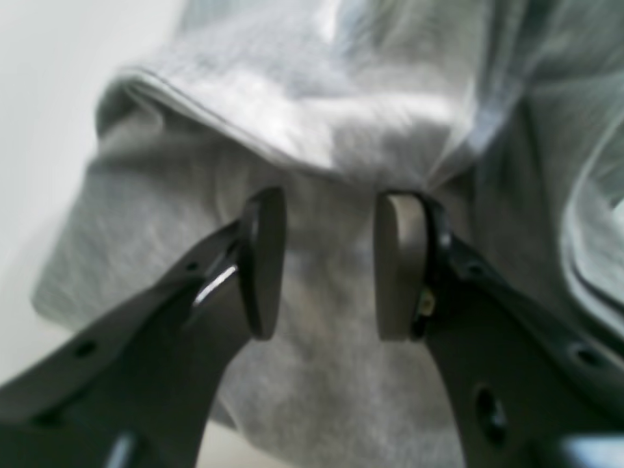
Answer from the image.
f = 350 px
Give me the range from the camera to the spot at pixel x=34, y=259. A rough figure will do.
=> 7 in
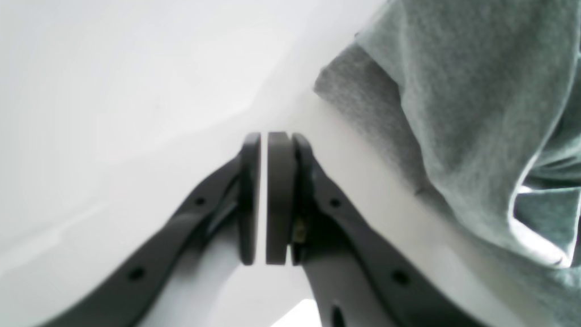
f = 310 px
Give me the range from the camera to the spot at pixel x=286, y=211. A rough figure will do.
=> 4 in
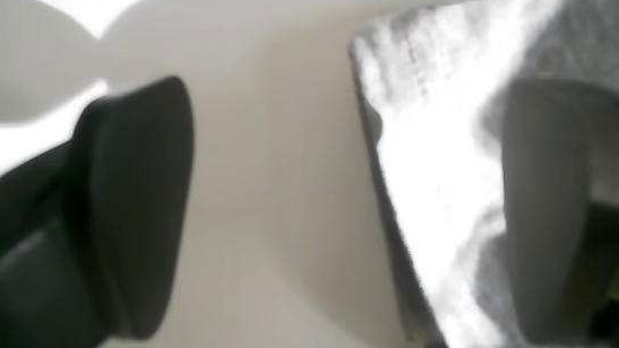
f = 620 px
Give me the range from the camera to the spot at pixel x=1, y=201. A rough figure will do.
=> 3 in
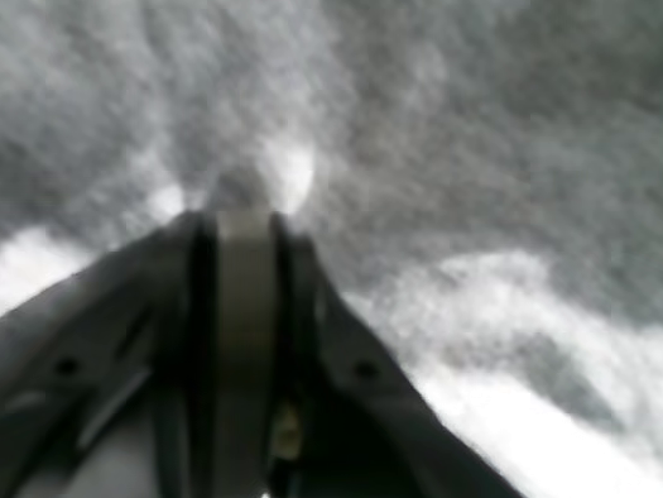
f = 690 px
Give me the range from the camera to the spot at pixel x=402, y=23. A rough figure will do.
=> 5 in
